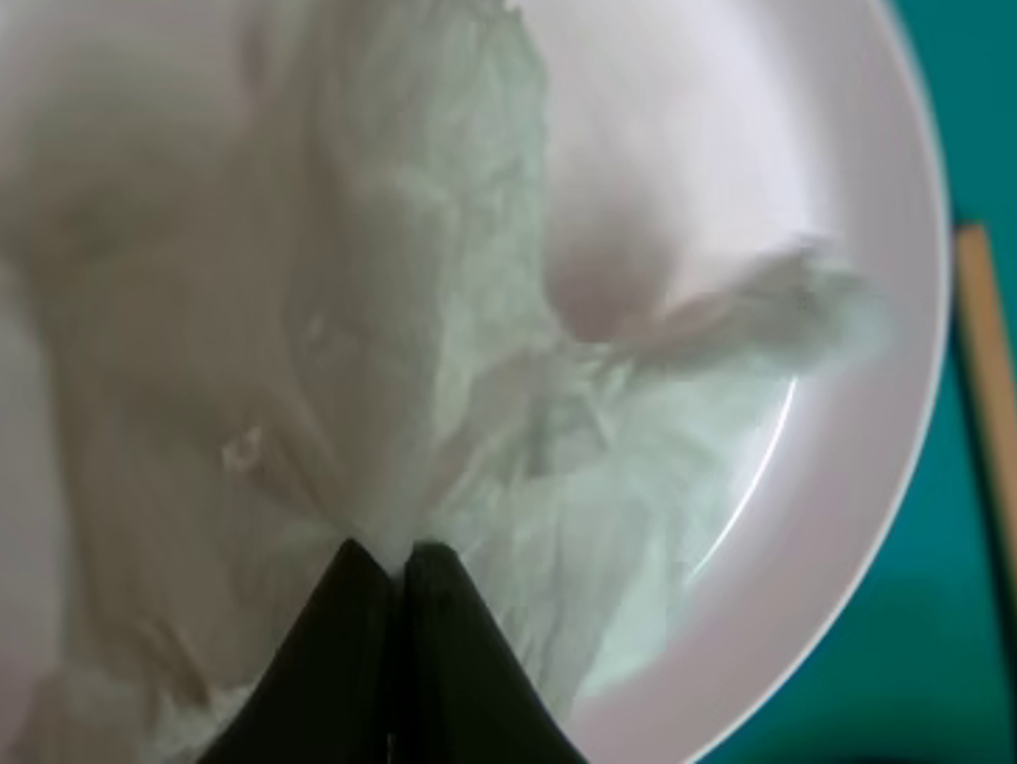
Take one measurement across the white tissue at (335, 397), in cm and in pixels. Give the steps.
True size: about 13.5 cm
Endpoints: (85, 97), (579, 690)
Apparent size = sqrt((579 - 85)^2 + (690 - 97)^2) = 772 px
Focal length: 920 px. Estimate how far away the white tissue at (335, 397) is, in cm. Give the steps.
Distance = focal length * true size / apparent size = 920 * 13.5 / 772 = 16.1 cm
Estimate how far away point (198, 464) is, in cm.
15.6
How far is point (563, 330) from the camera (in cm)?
16.5
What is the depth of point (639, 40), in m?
0.159
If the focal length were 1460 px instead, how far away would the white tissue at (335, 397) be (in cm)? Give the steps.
Distance = focal length * true size / apparent size = 1460 * 13.5 / 772 = 25.5 cm
